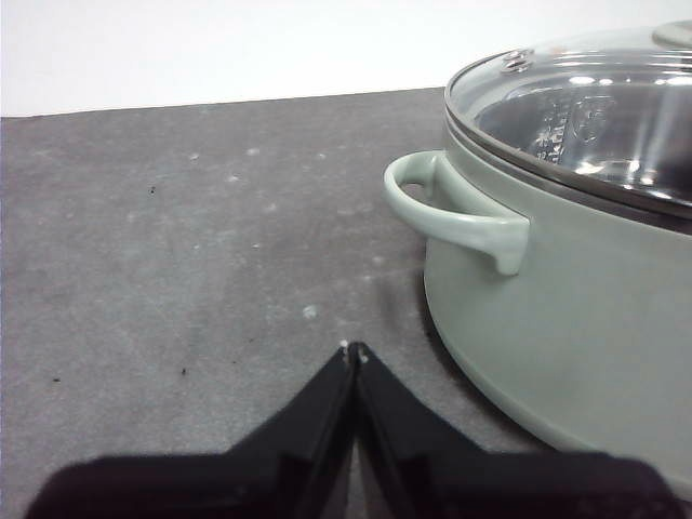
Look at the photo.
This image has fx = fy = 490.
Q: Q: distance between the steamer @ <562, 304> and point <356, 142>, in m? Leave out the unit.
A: 0.430
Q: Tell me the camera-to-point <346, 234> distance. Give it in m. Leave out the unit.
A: 0.409
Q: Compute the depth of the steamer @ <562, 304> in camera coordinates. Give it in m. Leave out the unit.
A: 0.185
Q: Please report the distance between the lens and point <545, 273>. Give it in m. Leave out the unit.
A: 0.185
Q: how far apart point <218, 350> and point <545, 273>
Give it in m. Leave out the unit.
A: 0.202
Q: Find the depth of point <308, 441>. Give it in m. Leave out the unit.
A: 0.082
